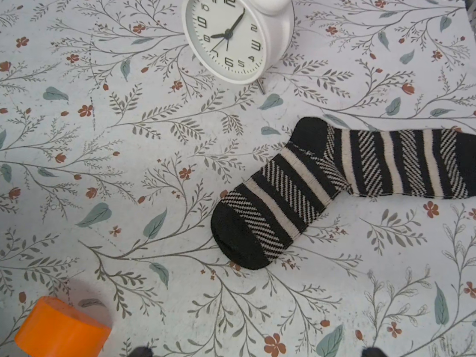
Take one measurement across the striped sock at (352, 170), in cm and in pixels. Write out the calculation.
True size ~ 30.0 cm
Edge pixels: (211, 216), (467, 133)
Apparent size = sqrt((467 - 211)**2 + (216 - 133)**2) = 269 px
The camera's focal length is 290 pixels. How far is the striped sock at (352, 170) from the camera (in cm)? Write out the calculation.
Distance from the camera = focal length * true size / apparent size = 290 * 30.0 / 269 = 32.3 cm
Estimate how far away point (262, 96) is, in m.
0.351
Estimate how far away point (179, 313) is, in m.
0.260
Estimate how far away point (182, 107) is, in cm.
34.1
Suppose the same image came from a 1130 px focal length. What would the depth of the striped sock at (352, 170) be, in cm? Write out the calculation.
Distance from the camera = focal length * true size / apparent size = 1130 * 30.0 / 269 = 126.0 cm
